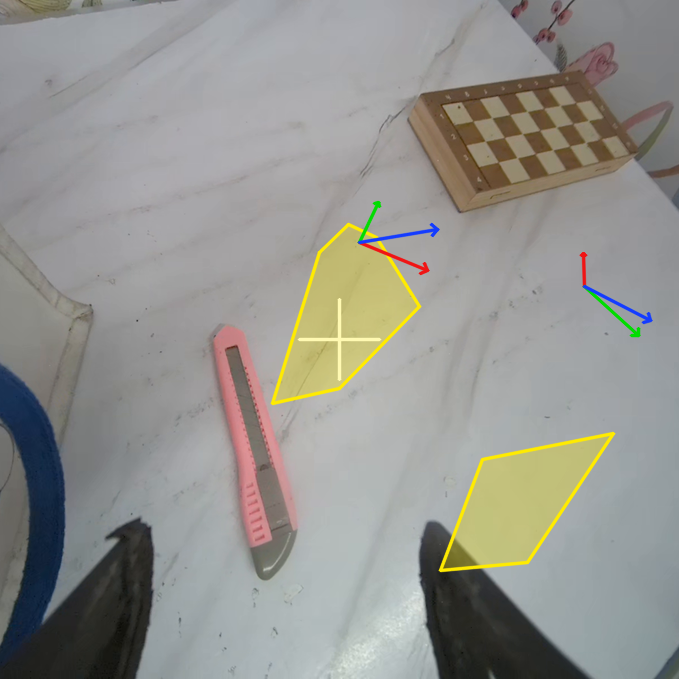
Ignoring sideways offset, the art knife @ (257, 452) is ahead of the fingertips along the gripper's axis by 13.6 cm.
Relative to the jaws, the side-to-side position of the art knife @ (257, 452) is 2.2 cm left.
